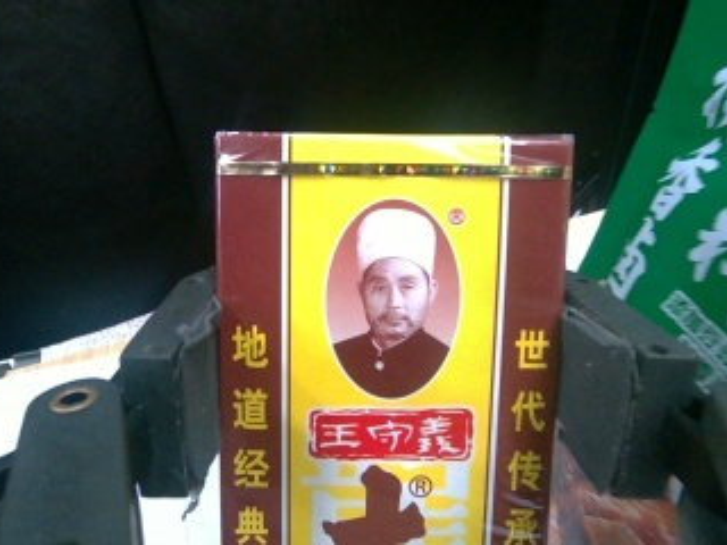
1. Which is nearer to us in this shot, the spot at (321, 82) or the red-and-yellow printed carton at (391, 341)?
The red-and-yellow printed carton at (391, 341)
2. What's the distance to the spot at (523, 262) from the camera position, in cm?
8.4 centimeters
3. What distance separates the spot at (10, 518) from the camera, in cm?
4.6 centimeters
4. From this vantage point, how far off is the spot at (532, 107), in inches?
47.8 inches
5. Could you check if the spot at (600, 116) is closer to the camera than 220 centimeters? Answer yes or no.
Yes
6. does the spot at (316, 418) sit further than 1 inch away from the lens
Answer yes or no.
Yes
